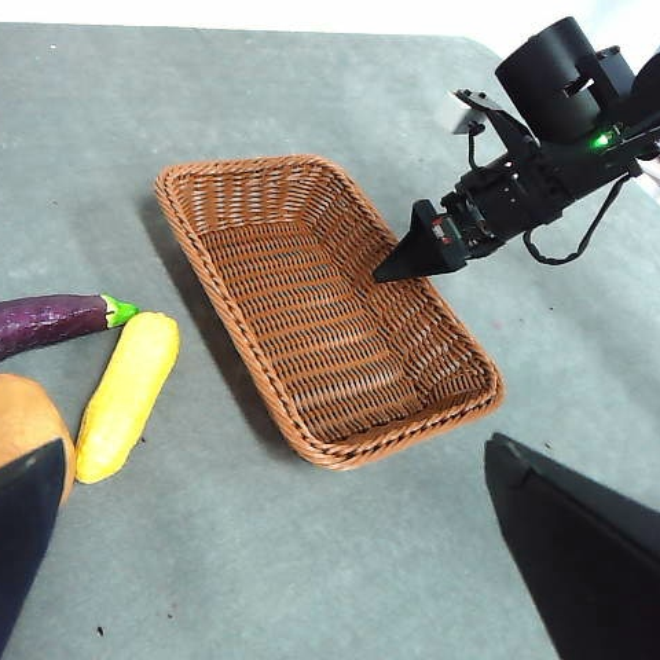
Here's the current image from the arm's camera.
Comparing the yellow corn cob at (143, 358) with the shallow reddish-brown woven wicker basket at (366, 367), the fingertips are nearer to the yellow corn cob.
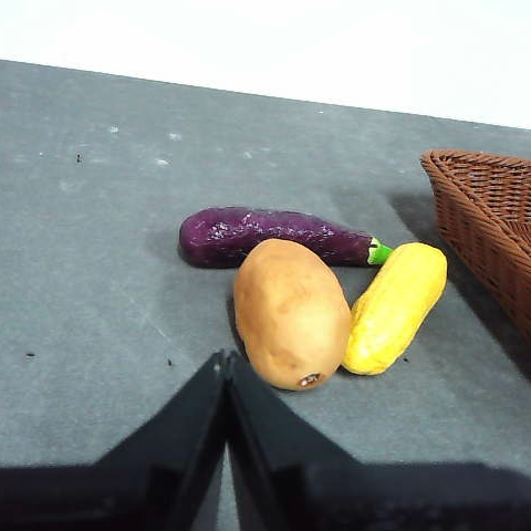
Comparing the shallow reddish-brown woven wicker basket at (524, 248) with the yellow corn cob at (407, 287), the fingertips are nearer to the yellow corn cob.
